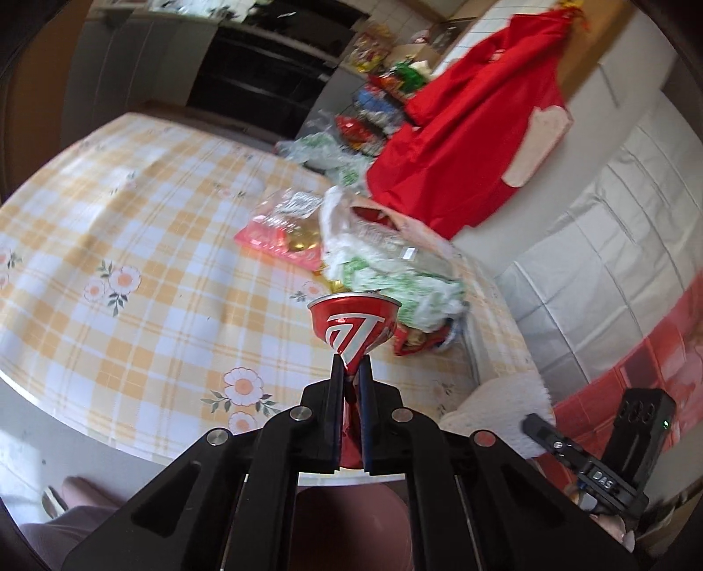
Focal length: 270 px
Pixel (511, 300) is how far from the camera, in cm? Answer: The camera is 88.8 cm from pixel (511, 300).
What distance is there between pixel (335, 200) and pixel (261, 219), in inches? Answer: Close to 3.9 in.
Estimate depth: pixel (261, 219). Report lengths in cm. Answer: Somewhere near 33.0 cm.
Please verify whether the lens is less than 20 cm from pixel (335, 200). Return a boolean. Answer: False
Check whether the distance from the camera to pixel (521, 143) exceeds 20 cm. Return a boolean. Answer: True
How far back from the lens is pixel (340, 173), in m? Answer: Roughly 1.153 m.
